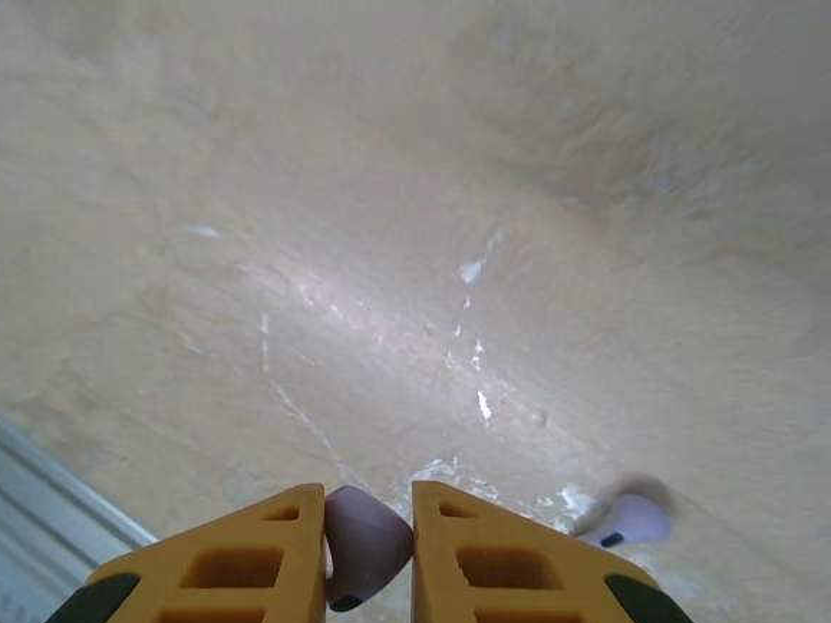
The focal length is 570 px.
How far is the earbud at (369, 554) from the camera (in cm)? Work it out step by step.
Physical size ≈ 1.6 cm
Opposite edges: (367, 493), (371, 598)
Size in pixels = sqrt((371 - 367)^2 + (598 - 493)^2) = 105 px
Distance from the camera = focal length * physical size / size in pixels = 570 * 1.6 / 105 = 8.7 cm
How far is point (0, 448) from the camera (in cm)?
27.9
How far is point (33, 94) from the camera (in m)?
0.215
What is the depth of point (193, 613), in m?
0.059
